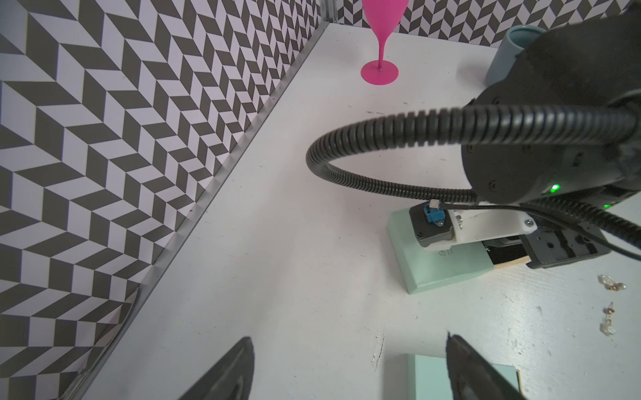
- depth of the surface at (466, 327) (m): 0.25
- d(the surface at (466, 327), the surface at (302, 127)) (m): 0.37
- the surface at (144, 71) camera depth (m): 0.25
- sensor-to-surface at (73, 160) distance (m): 0.22
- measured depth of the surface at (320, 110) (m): 0.42
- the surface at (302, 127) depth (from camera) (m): 0.41
